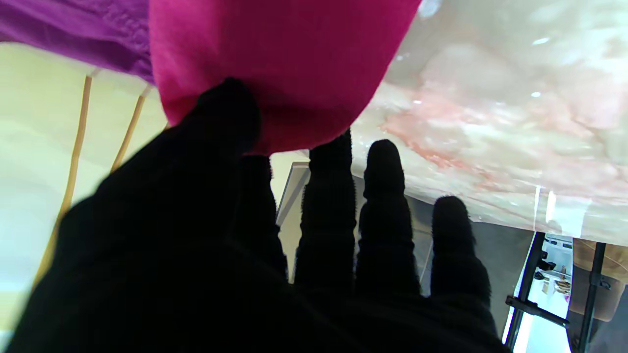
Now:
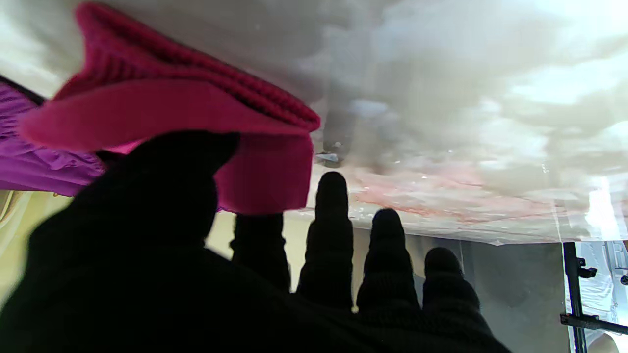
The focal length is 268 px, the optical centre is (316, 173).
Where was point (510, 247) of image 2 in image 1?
[484, 226]
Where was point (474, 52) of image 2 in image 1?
out of view
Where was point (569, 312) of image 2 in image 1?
[516, 295]
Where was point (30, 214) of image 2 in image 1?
out of view
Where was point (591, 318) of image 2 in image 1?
[534, 305]
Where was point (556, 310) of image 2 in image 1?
[505, 291]
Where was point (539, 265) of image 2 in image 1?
[505, 249]
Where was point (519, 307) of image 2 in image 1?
hidden
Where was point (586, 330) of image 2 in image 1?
[525, 314]
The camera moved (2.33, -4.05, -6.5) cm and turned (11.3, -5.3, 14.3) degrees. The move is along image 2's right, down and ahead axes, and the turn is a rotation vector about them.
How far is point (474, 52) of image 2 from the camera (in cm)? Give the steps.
Match in image 1: out of view, so can't triangulate
Estimated depth: about 6.8 cm
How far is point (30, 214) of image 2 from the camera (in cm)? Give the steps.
Match in image 1: out of view, so can't triangulate
Estimated depth: about 58.1 cm
